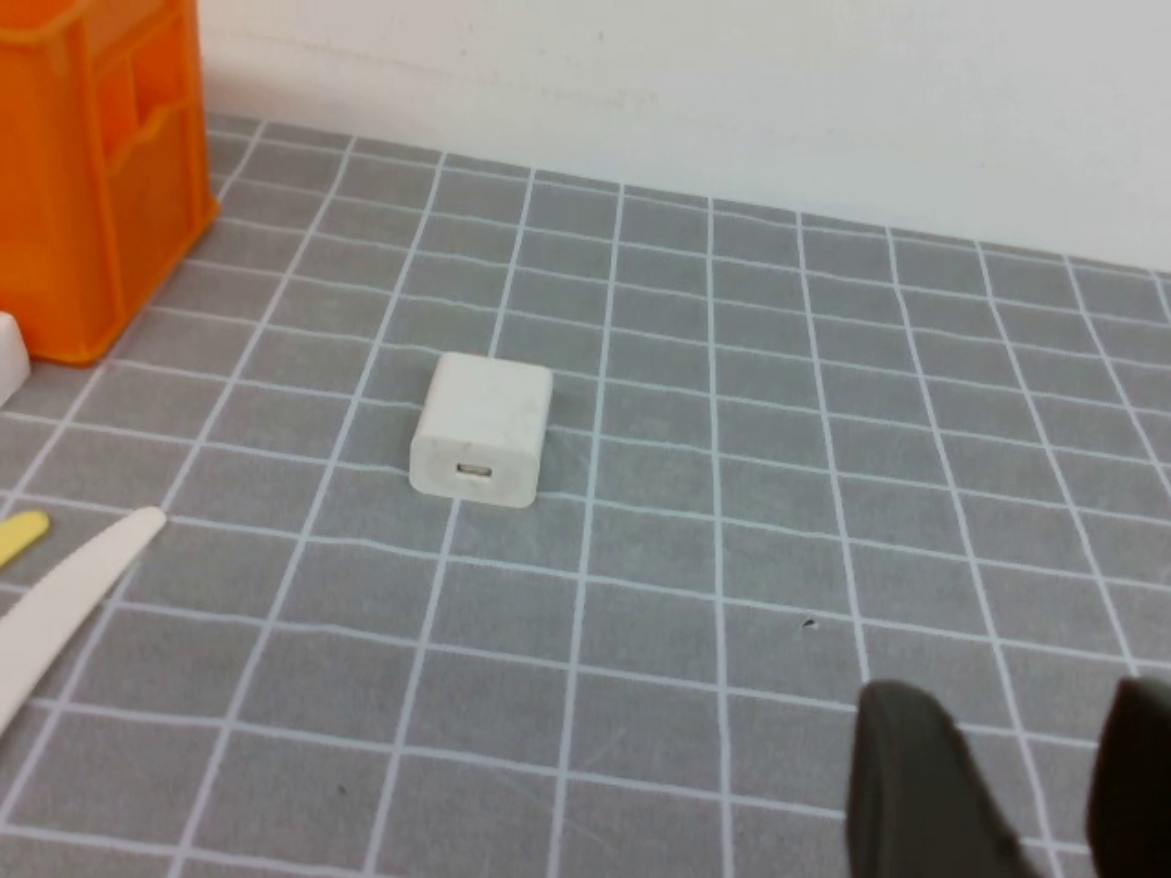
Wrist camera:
Operator: Let's figure out how wide the white square charger block at pixel (482, 430) is.
Robot: roughly 0.045 metres
Operator: Work out how far the white square charger block at pixel (482, 430) is from the camera's viewpoint.
Robot: roughly 0.390 metres
